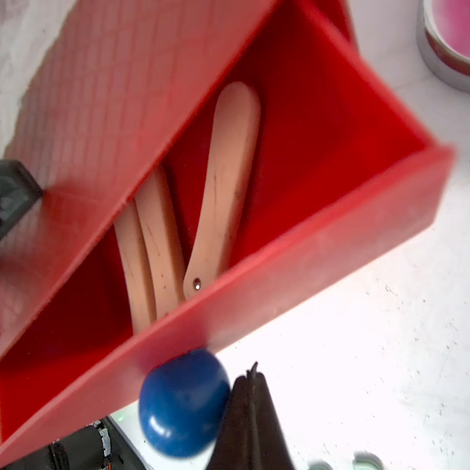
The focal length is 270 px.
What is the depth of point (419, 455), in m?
0.209
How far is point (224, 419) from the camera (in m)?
0.073
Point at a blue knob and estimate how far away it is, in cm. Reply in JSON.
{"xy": [183, 404], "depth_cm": 8.2}
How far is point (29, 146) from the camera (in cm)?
10.2
